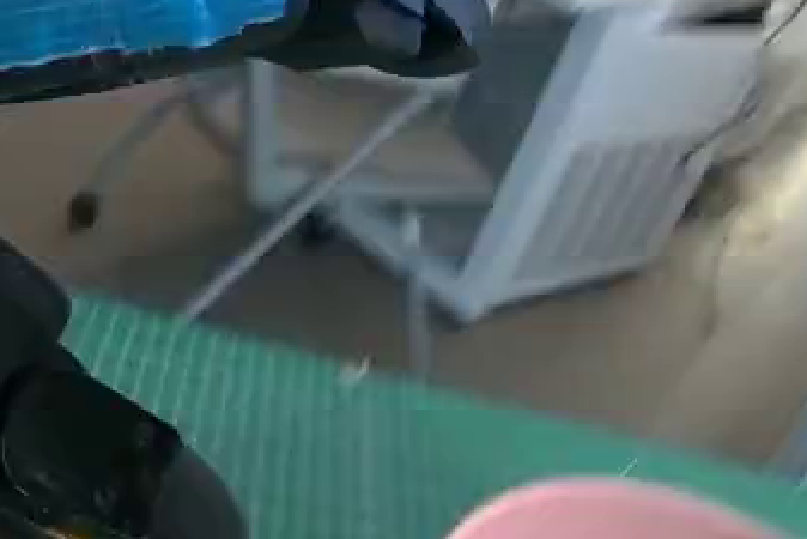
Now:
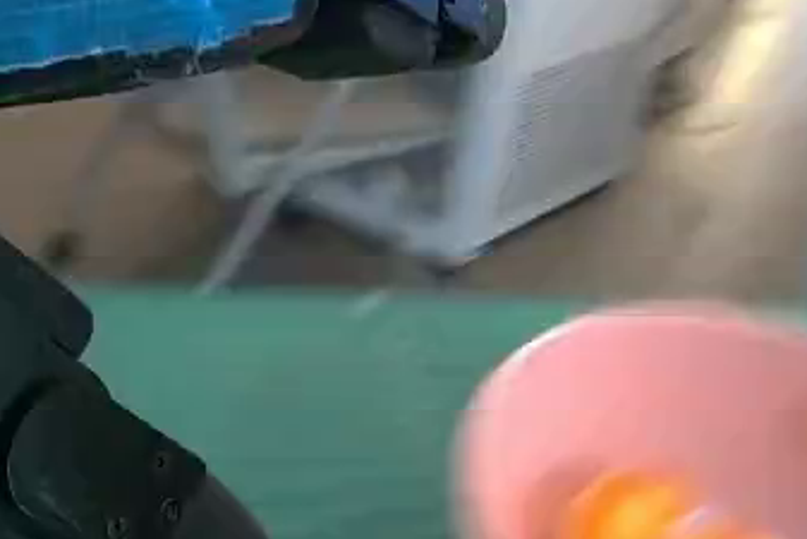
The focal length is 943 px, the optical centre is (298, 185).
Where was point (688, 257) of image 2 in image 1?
[695, 364]
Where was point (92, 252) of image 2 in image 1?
[105, 225]
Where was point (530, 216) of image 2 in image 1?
[547, 286]
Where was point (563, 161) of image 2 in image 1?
[593, 240]
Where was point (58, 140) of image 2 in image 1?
[103, 104]
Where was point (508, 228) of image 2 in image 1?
[522, 294]
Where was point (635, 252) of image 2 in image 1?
[643, 347]
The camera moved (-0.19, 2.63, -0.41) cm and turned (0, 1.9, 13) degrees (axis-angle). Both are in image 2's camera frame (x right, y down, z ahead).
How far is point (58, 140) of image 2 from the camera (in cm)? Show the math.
Match in image 1: (103, 104)
Lens distortion: small
Corrected for the turn = (103, 104) rotated by (0, -1.9, -13) degrees = (57, 153)
Disparity in y = 153 - 140 = 13 px
Pixels from centre = 153 - 185 = -32 px
Depth = (focal length · move down - pixels from centre · move ahead) / disparity = (943 · 2.63 - (-32) · (-0.41)) / 13 = (2480.09 - 13.12) / 13 = 2466.97 / 13 = 189.8 cm
